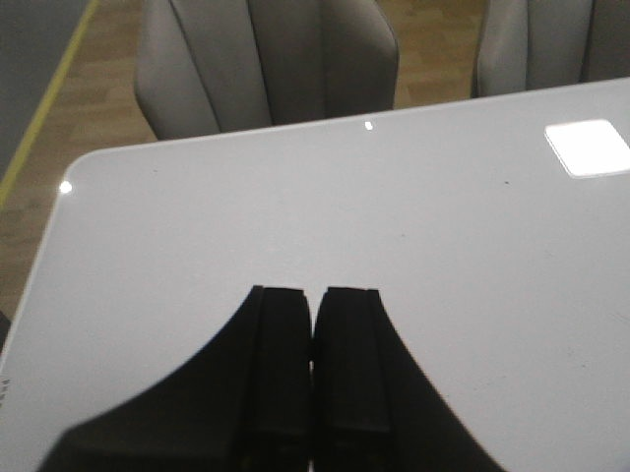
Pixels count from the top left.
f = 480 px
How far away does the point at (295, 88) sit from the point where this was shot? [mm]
roughly 1005 millimeters
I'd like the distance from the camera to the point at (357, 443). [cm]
roughly 7.1 centimeters
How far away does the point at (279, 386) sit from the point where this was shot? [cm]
roughly 8.1 centimeters
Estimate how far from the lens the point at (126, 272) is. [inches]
roughly 23.5 inches
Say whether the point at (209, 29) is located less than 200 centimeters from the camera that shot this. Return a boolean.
true
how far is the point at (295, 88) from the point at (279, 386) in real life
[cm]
roughly 96.9 centimeters
